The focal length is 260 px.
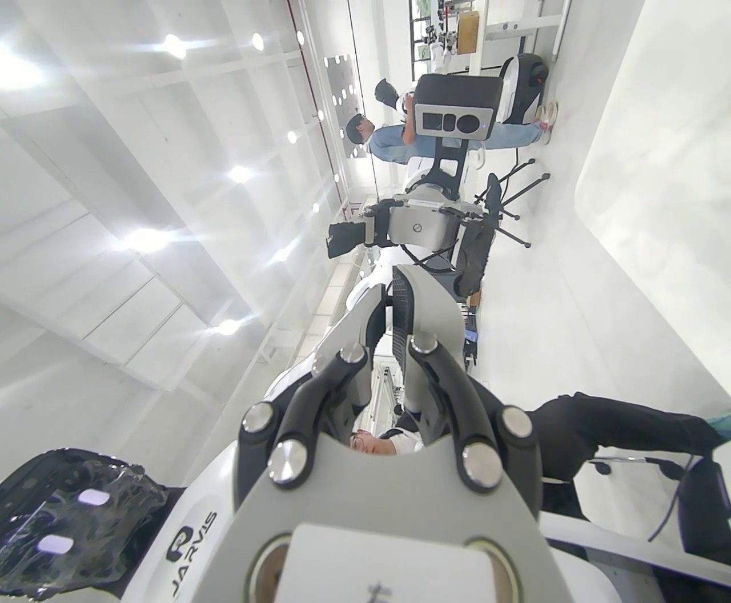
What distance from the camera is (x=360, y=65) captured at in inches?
203.39

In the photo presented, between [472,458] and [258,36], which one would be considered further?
[258,36]

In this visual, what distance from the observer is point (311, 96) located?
5467 mm

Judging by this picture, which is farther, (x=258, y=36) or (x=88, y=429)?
(x=258, y=36)

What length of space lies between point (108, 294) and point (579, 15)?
16.161 feet

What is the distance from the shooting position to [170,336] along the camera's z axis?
335.2 centimetres

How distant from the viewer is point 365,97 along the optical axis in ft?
17.963

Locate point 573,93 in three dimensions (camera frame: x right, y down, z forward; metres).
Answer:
(1.315, -1.332, 1.808)

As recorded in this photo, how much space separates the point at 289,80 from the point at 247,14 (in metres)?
0.966

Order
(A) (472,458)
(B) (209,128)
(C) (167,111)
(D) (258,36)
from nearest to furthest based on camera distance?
(A) (472,458) → (C) (167,111) → (B) (209,128) → (D) (258,36)

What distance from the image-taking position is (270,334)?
461.0 centimetres

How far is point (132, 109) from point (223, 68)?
156.9 centimetres

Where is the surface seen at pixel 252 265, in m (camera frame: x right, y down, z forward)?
(-2.296, -0.283, 4.309)

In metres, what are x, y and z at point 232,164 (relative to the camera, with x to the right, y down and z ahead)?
(-2.400, -1.811, 3.930)

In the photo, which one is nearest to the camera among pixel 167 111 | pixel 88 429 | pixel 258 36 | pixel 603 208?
pixel 603 208

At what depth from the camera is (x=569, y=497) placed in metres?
0.831

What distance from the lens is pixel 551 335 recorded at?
6.702 ft

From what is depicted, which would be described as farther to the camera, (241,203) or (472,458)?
(241,203)

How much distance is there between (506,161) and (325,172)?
436.5 cm

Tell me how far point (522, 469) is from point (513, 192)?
3.318 metres

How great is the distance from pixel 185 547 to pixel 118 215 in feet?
12.807

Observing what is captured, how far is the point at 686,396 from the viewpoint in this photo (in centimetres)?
96.5

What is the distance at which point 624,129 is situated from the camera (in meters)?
0.334
